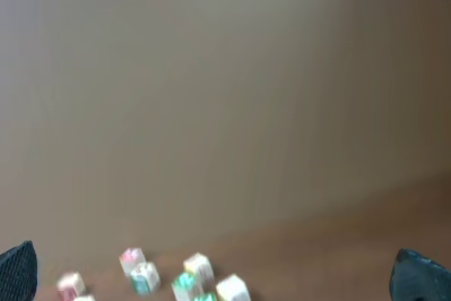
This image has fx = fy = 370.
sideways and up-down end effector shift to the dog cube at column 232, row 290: Right by 2.0 centimeters, then down by 30.1 centimeters.
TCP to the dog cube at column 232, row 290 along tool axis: 26.4 centimeters.
